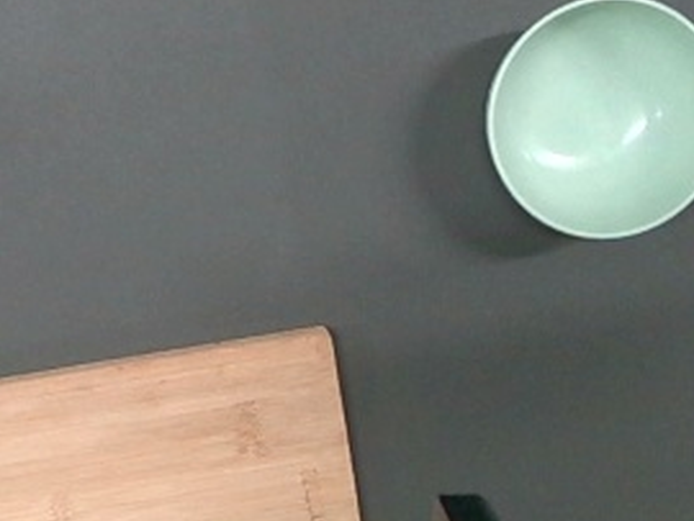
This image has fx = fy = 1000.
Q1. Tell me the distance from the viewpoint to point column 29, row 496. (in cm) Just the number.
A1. 60.4

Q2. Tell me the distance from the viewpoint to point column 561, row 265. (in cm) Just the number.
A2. 63.7

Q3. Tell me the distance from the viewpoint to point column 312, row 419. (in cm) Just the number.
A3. 61.9

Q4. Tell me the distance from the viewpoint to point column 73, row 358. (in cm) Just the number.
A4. 60.2

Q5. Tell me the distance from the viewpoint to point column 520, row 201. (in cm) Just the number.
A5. 57.4

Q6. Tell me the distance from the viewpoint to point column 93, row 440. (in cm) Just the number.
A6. 60.2

